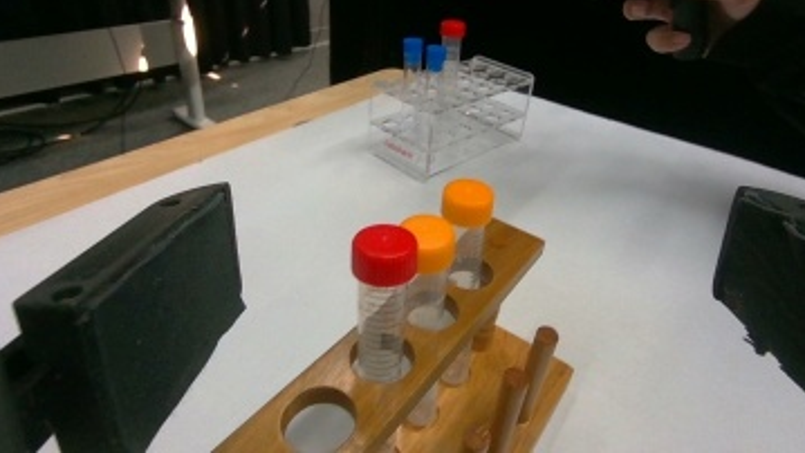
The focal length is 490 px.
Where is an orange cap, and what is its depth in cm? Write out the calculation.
Pixel: (431, 229)
Edges: (424, 216), (442, 269)
Size in pixels = sqrt((442 - 424)^2 + (269 - 216)^2) = 56 px
Real size ≈ 2.0 cm
Depth = focal length * real size / size in pixels = 490 * 2.0 / 56 = 17.5 cm
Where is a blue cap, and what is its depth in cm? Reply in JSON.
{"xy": [436, 50], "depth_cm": 40.4}
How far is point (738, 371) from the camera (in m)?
0.289
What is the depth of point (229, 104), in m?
2.052
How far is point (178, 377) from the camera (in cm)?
7.4
